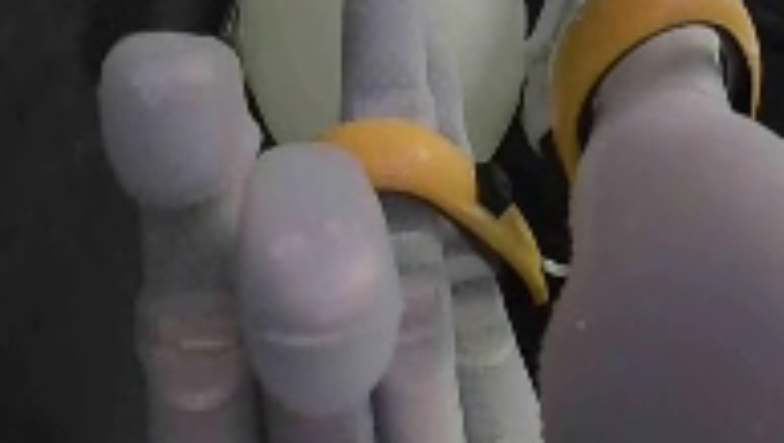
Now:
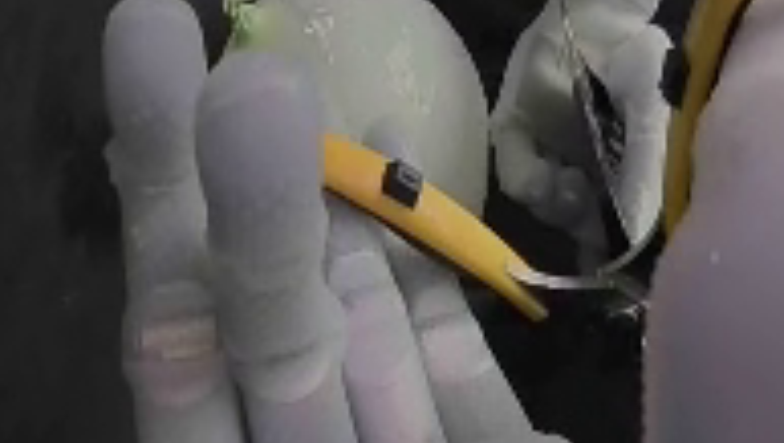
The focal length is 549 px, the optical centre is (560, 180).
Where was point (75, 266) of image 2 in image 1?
[90, 112]
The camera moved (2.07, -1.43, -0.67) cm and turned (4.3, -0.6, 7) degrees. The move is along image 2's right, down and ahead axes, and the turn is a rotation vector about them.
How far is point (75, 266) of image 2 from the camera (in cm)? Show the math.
Same point in image 1: (90, 112)
Lens distortion: too large to triangulate
Depth ~ 16.9 cm
